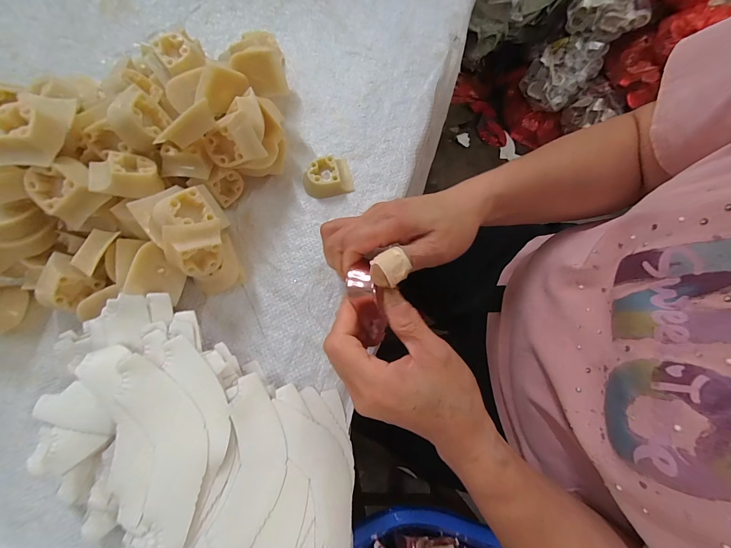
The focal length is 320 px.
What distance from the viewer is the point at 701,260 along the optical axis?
17.4 cm

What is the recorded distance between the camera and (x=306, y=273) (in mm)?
288

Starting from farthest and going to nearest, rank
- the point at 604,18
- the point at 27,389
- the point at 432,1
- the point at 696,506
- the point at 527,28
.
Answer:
the point at 527,28 → the point at 604,18 → the point at 432,1 → the point at 27,389 → the point at 696,506

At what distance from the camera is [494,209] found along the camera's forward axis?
0.247 meters

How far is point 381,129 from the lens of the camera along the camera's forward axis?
32.9 cm

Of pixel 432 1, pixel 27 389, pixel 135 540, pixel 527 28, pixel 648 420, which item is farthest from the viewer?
pixel 527 28

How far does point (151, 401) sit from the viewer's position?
0.205 m

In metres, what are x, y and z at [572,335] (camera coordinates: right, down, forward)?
(0.156, 0.046, 0.237)

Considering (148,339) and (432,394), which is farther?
(148,339)

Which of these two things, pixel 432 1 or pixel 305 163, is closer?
pixel 305 163

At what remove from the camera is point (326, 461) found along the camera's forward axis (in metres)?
0.235

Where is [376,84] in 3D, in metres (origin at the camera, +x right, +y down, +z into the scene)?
(0.012, -0.207, 0.345)

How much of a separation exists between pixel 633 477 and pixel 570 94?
120.3 centimetres

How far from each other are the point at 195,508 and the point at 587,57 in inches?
54.15

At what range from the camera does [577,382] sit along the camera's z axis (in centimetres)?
22.5

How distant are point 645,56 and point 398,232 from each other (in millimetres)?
1151

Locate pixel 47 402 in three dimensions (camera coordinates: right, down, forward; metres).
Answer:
(-0.214, 0.086, 0.212)

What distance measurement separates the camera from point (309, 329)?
0.272 m

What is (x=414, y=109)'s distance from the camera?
0.336 metres

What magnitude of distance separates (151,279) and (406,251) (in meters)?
0.195

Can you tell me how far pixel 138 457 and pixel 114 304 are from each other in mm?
101

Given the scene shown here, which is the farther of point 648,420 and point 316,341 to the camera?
point 316,341

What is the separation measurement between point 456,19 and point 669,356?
40.2cm
